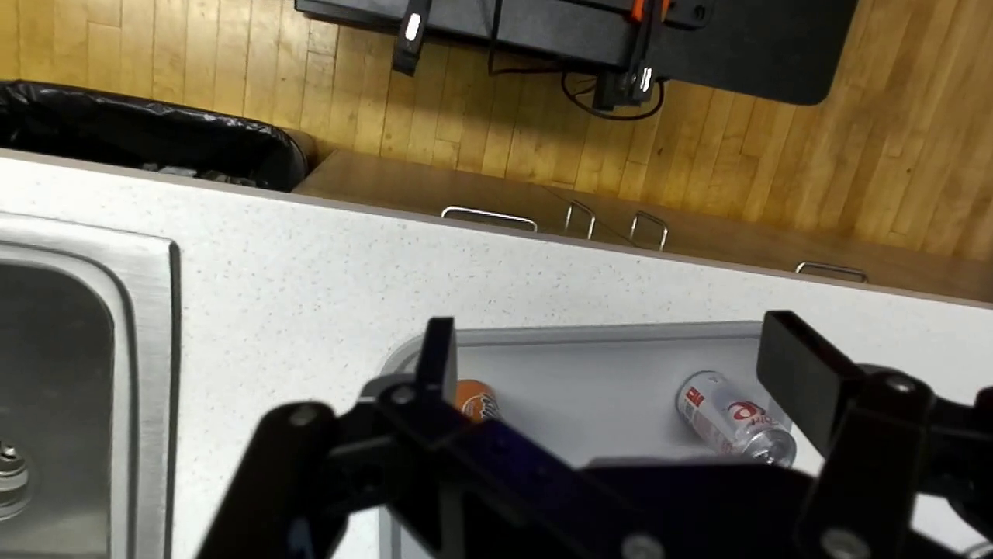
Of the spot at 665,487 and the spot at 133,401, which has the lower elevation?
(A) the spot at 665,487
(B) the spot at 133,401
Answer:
(B) the spot at 133,401
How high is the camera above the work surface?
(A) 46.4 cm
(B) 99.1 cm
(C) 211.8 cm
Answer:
(A) 46.4 cm
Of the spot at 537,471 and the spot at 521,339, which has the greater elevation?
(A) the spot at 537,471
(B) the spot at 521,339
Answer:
(A) the spot at 537,471
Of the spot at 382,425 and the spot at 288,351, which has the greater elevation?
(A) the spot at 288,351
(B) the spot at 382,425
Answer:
(B) the spot at 382,425
